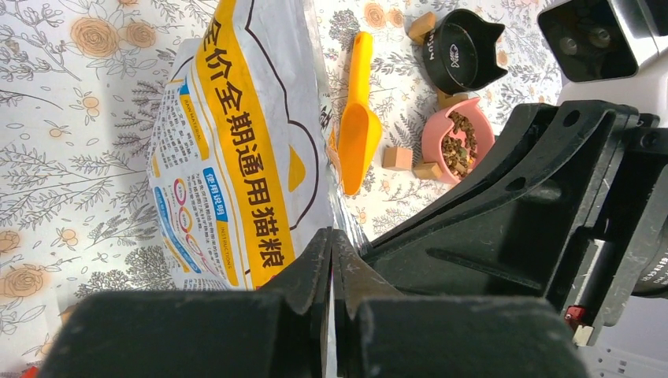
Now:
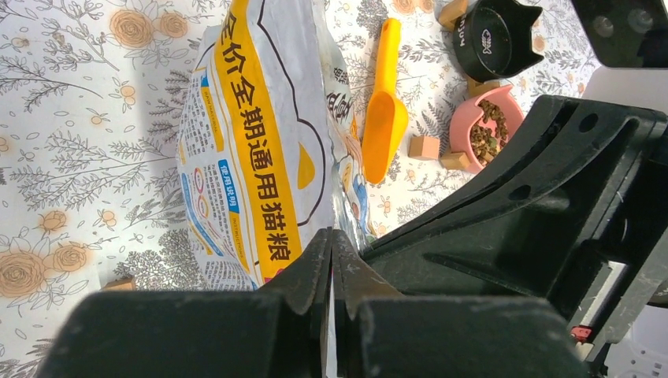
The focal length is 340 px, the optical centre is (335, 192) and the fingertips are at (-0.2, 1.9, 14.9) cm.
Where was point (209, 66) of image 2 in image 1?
[189, 73]
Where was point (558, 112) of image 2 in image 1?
[535, 115]
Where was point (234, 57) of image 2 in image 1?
[219, 63]
